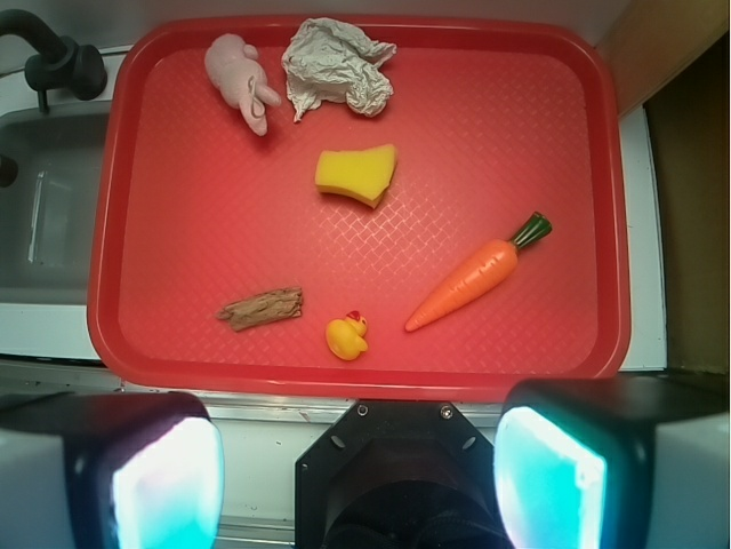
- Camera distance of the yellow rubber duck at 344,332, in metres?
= 0.283
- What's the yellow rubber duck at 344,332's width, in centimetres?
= 3.0
